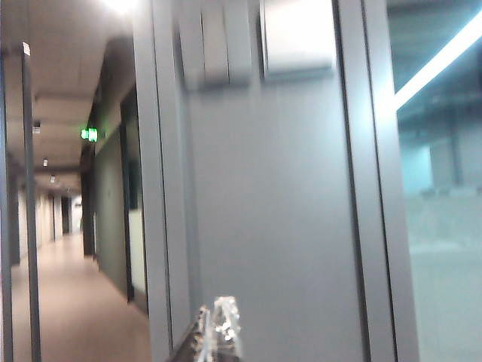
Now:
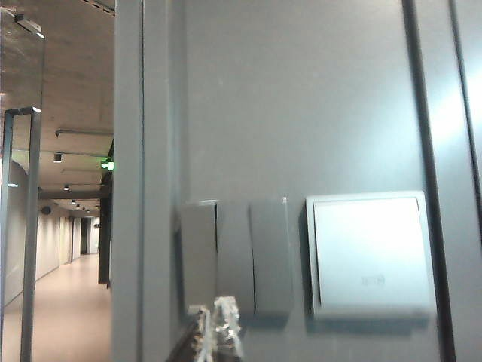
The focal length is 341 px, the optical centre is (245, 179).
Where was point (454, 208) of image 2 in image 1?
[352, 15]
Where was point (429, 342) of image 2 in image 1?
[337, 98]
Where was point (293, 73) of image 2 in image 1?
out of view
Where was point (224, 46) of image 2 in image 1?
out of view
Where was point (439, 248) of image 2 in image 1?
[343, 40]
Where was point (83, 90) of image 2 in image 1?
[63, 48]
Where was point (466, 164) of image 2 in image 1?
out of view
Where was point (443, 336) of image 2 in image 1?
[345, 93]
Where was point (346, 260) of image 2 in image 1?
[287, 51]
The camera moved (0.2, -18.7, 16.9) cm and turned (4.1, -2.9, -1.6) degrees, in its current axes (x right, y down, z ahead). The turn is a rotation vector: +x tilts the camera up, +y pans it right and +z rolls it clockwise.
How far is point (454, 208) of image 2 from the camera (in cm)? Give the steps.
In image 1: (352, 15)
Lens distortion: small
Corrected for the turn = (352, 15) rotated by (-4.1, 2.9, 1.6) degrees = (372, 45)
Disparity in y = 45 - 208 = -163 px
Pixels from centre = 45 - 179 = -134 px
Depth = (focal length * move down - pixels from centre * move ahead) / disparity = (341 * (-18.7) - (-134) * 16.9) / (-163) = (-6376.7 - (-2264.6)) / (-163) = -4112.1 / (-163) = 25.2 cm
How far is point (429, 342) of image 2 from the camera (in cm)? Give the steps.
In image 1: (337, 98)
Lens distortion: small
Corrected for the turn = (337, 98) rotated by (-4.1, 2.9, 1.6) degrees = (356, 125)
Disparity in y = 125 - 342 = -217 px
Pixels from centre = 125 - 179 = -54 px
Depth = (focal length * move down - pixels from centre * move ahead) / disparity = (341 * (-18.7) - (-54) * 16.9) / (-217) = (-6376.7 - (-912.6)) / (-217) = -5464.1 / (-217) = 25.2 cm
